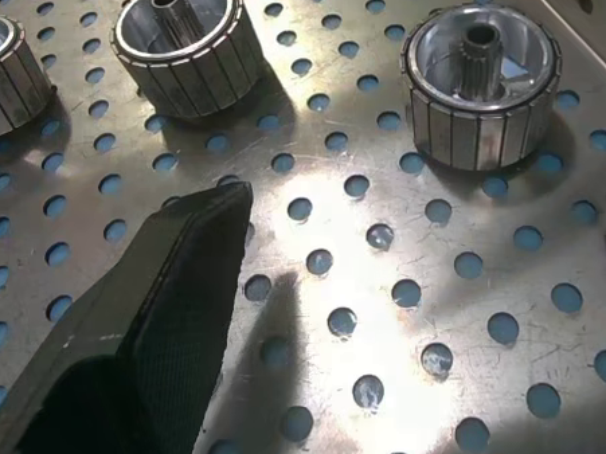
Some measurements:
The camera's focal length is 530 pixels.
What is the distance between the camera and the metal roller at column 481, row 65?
~4.7 inches
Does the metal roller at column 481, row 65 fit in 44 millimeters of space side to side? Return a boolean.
true
